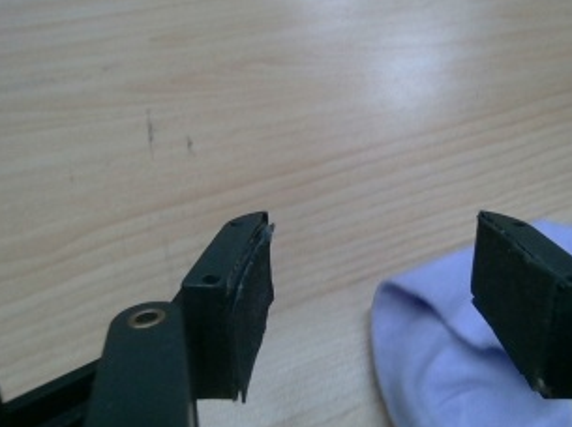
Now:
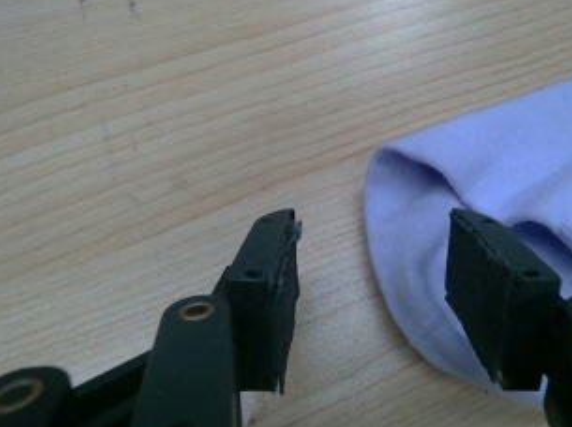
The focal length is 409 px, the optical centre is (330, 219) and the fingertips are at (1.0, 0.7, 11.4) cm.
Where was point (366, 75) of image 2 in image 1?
[374, 210]
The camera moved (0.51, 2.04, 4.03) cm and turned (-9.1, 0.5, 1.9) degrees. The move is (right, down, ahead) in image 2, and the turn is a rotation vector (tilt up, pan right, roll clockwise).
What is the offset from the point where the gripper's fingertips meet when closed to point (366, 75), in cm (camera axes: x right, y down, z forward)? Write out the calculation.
Same point in image 1: (374, 210)
Lens distortion: small
With the camera's turn undone = (374, 210) rotated by (9.1, -0.5, -1.9) degrees = (370, 143)
Shift in y = 143 - 75 = 68 px
Pixels from centre = 143 - 219 = -76 px
Depth = (focal length × move down - pixels from centre × move ahead) / shift = (409 × 2.04 - (-76) × 4.03) / 68 = (834.36 - (-306.28)) / 68 = 1140.64 / 68 = 16.8 cm
Right of the camera = (x - centre x) × depth / focal length = (366 - 330) × 16.8 / 409 = 1.5 cm
Down from the camera = (y - centre y) × depth / focal length = (75 - 219) × 16.8 / 409 = -5.9 cm
Offset = (right, down, depth) - fingertips = (1.5, -5.9, 16.8) - (1.0, 0.7, 11.4) = (0.5, -6.6, 5.4) cm
Between the fingers? no
